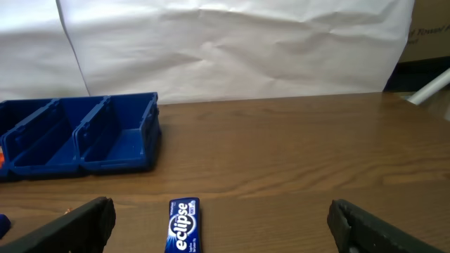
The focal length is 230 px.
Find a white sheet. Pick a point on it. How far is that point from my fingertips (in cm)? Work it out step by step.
Where the fingertips would meet: pixel (224, 199), depth ~ 9.9 cm
White sheet: pixel (232, 48), depth ~ 55.4 cm
Ahead = object depth - fingertip depth = 55.4 - 9.9 = 45.5 cm
Right of the fingertips ~ 2.1 cm
Down from the fingertips ~ -22.3 cm
Total distance = sqrt(ahead**2 + right**2 + down**2) = sqrt(45.5**2 + 2.1**2 + (-22.3)**2) = 50.7 cm
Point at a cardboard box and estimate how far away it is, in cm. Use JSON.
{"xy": [429, 31], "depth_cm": 62.2}
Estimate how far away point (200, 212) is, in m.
0.281
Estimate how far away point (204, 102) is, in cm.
62.0
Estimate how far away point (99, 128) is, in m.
0.399
